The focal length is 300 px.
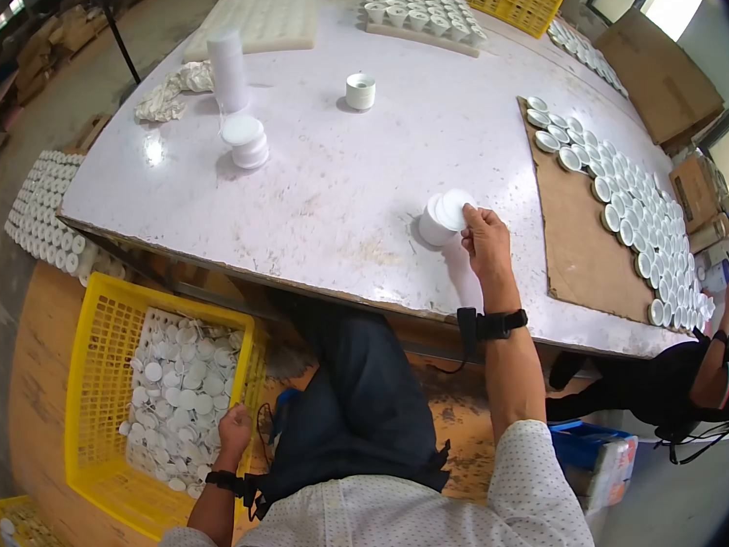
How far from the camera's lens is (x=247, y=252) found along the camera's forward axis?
0.437m

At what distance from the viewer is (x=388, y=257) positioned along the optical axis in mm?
469

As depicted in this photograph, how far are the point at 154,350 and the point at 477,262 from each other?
1.106m

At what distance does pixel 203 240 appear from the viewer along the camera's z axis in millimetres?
431

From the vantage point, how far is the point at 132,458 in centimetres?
74.5

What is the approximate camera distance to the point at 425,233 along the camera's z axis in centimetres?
49.2

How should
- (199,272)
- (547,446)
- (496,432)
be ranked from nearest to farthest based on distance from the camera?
(547,446) → (496,432) → (199,272)

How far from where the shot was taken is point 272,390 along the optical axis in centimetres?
105.5

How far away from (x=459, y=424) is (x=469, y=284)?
3.175ft

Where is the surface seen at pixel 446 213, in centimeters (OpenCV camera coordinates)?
(12.5, -9.0, 43.7)

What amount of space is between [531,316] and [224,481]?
616 millimetres

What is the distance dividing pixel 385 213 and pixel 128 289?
0.752m

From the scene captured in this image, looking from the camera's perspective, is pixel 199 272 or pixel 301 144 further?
pixel 199 272

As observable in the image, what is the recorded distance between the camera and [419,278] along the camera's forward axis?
1.533 ft

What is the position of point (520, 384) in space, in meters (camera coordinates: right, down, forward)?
(0.205, 0.145, 0.333)

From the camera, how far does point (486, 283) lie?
0.405 metres

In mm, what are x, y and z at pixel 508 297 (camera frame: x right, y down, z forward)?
(200, 34, 380)

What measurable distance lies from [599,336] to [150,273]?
143.0 centimetres

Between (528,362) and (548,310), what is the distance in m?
0.208

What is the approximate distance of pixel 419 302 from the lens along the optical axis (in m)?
0.456

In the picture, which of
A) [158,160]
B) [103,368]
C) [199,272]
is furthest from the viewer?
[199,272]

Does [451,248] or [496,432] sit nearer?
[496,432]

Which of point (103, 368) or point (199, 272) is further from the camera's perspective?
point (199, 272)
